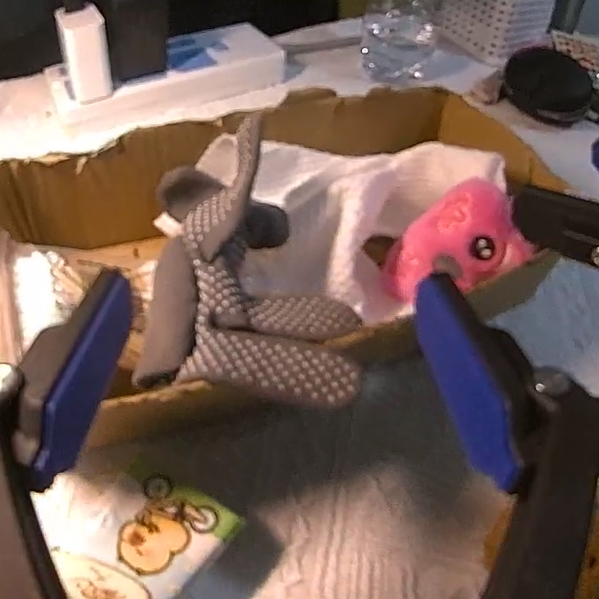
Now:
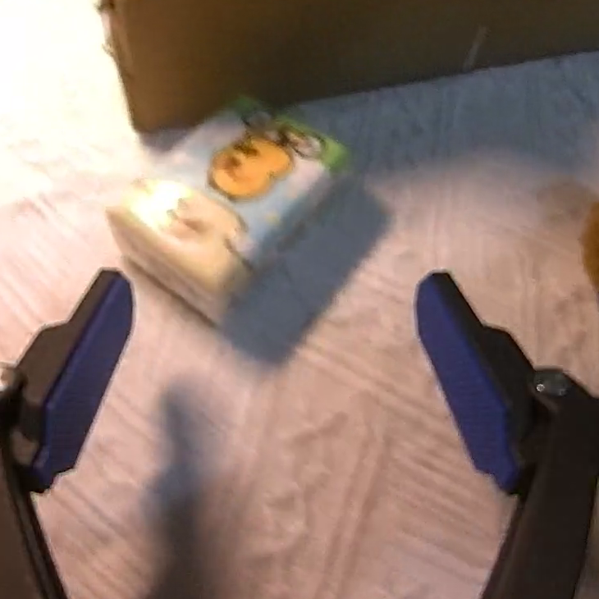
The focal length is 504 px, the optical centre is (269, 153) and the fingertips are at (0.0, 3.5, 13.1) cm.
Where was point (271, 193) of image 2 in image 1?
[171, 567]
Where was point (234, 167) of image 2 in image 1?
[139, 543]
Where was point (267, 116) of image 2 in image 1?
[165, 484]
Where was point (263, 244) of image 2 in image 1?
out of view
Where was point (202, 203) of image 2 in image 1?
[114, 575]
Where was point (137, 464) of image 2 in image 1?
out of view
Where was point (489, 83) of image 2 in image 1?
[393, 382]
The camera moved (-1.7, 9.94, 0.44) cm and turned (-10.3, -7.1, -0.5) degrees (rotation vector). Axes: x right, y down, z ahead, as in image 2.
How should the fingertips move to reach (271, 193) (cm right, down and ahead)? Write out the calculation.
In image 1: (171, 567)
Lens distortion: too large to triangulate
Depth by eye ≈ 14.1 cm
Right of the camera = (x - centre x) · depth / focal length = (271 - 269) · 14.1 / 504 = 0.1 cm
Down from the camera = (y - centre y) · depth / focal length = (193 - 153) · 14.1 / 504 = 1.1 cm
From the fingertips = (right, down, depth) - fingertips = (0.1, 1.1, 14.1) - (0.0, 3.5, 13.1) = (0.1, -2.4, 1.0) cm
If I closed now, would that point be between the fingertips? no
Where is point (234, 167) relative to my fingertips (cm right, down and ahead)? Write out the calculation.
In image 1: (139, 543)
Lens distortion: too large to triangulate
Depth by eye ≈ 14.7 cm
Right of the camera = (x - centre x) · depth / focal length = (234 - 269) · 14.7 / 504 = -1.0 cm
Down from the camera = (y - centre y) · depth / focal length = (167 - 153) · 14.7 / 504 = 0.4 cm
From the fingertips = (right, down, depth) - fingertips = (-1.0, 0.4, 14.7) - (0.0, 3.5, 13.1) = (-1.0, -3.1, 1.6) cm
If I closed now, would that point be between the fingertips? no
